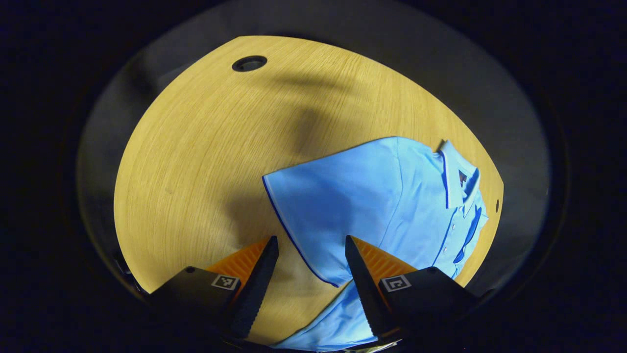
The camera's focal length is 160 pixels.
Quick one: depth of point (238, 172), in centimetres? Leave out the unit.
14.8
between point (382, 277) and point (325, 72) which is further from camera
point (325, 72)
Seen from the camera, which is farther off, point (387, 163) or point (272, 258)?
point (387, 163)
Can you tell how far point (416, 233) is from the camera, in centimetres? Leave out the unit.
16.5
